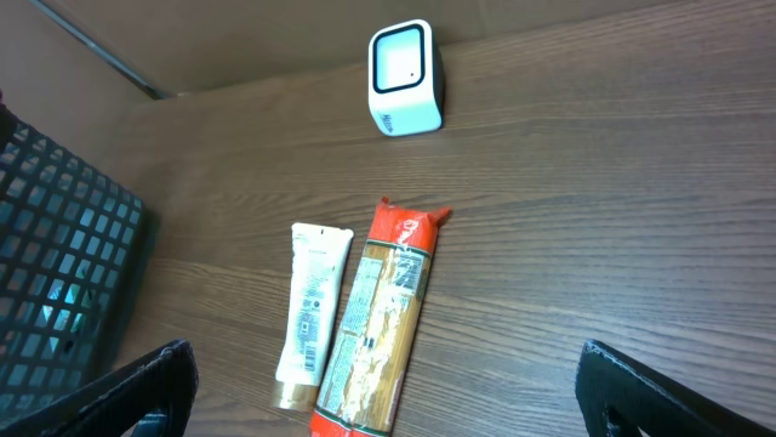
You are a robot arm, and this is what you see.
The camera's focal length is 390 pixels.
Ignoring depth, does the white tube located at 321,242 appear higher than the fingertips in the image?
Yes
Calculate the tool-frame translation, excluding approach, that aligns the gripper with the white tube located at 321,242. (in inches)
Left by 3.0 inches; down by 6.0 inches
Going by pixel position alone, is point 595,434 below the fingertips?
Yes
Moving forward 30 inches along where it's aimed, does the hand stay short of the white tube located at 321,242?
No
